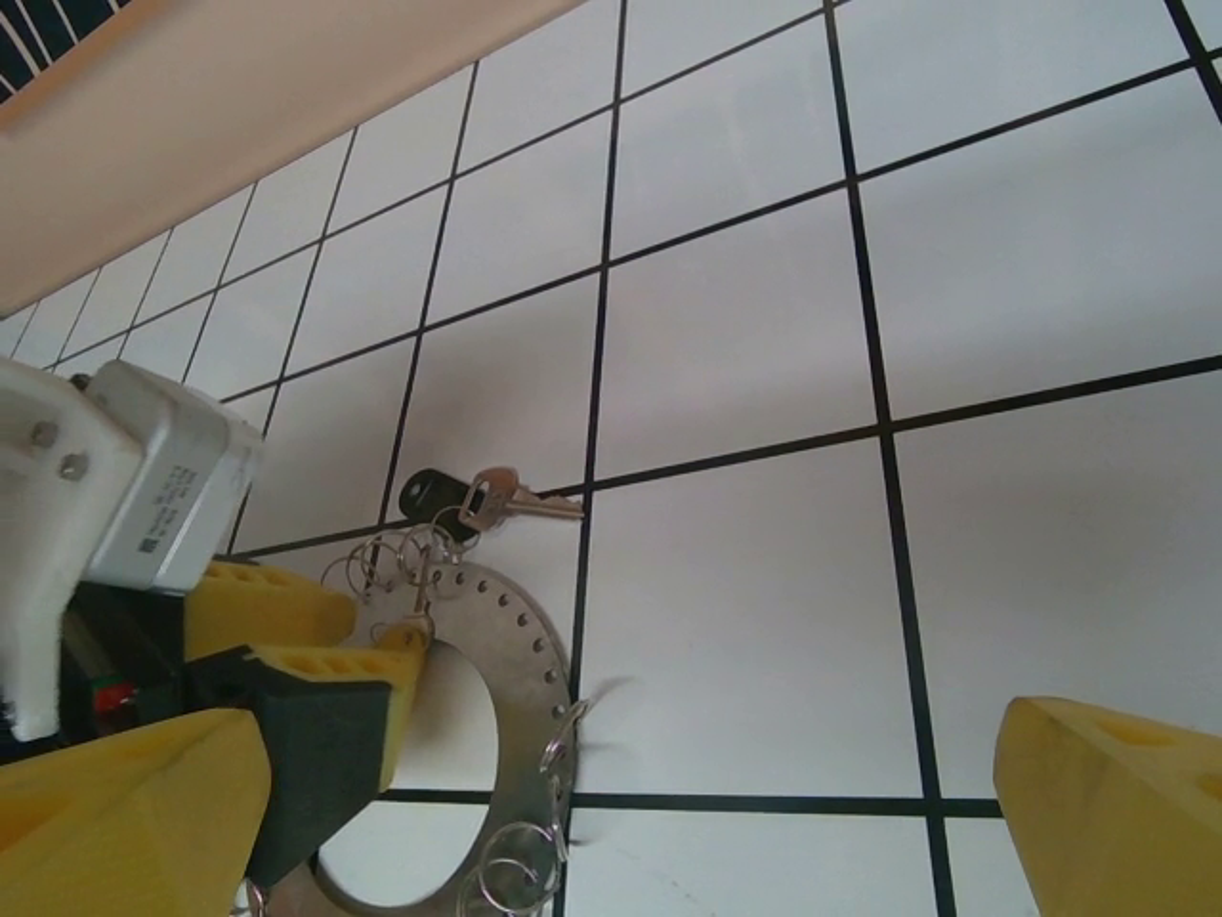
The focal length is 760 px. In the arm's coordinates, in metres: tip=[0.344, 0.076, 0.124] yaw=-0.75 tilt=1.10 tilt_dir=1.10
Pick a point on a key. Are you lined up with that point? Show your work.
Key: pixel (499, 497)
Spot straight below the gripper: (858, 836)
Offset right in the picture ≈ -0.108 m
Offset up in the picture ≈ 0.120 m
Picture right, in the arm's axes = (cos(yaw), sin(yaw)) = (cos(-0.75), sin(-0.75)) = (0.732, -0.682)
Picture up, in the arm's axes = (-sin(yaw), cos(yaw)) = (0.682, 0.732)
Move = offset right × picture right + offset up × picture up = -0.108 × (0.732, -0.682) + 0.120 × (0.682, 0.732) = (0.003, 0.161) m
Goal = tip + move = (0.344, 0.076) + (0.003, 0.161) = (0.347, 0.237) m
Length of the move = √(0.003² + 0.161²) = 0.161 m
Lined up (within 0.02 m)? 0.161 ≥ 0.02, so no
